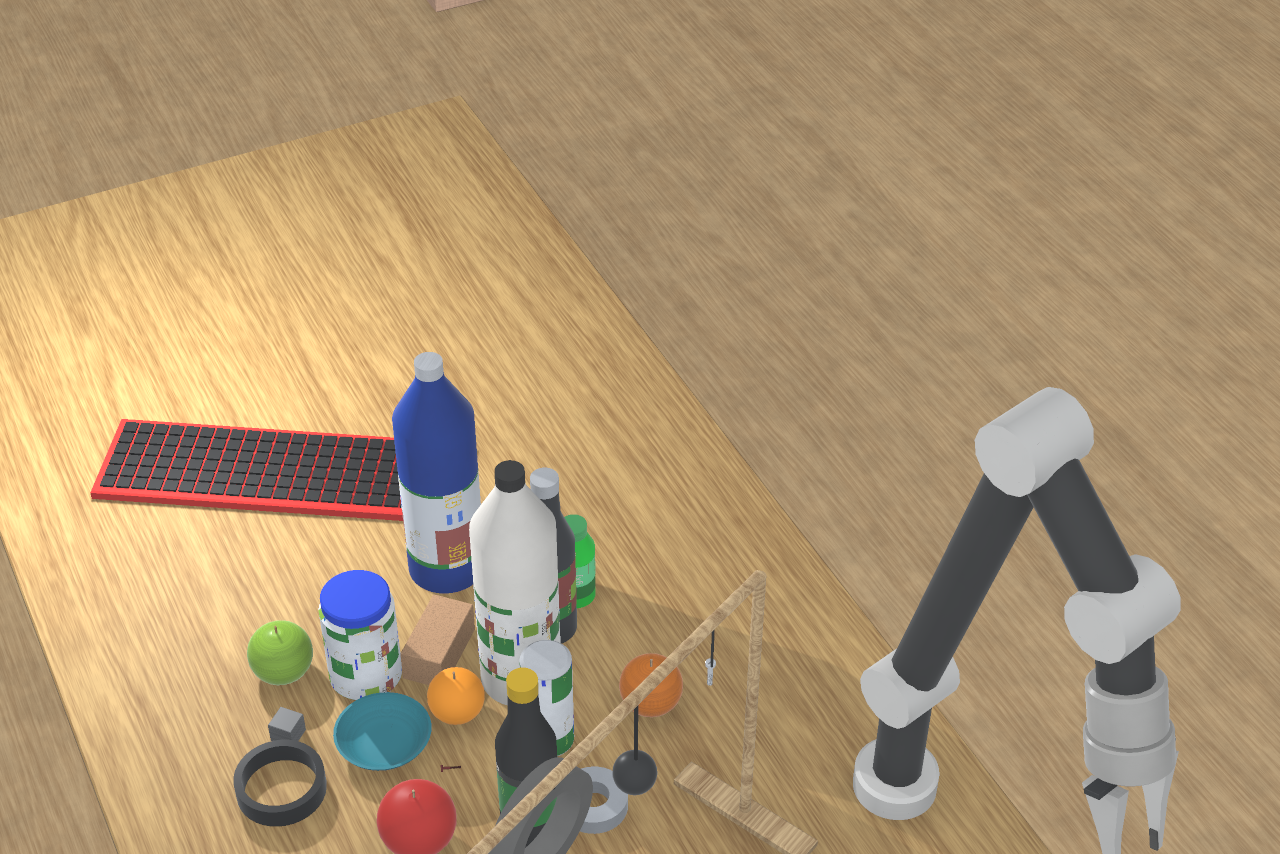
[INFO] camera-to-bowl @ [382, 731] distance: 2.12 meters.
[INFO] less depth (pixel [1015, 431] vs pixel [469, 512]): Pixel [1015, 431].
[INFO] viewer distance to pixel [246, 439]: 2.43 meters.
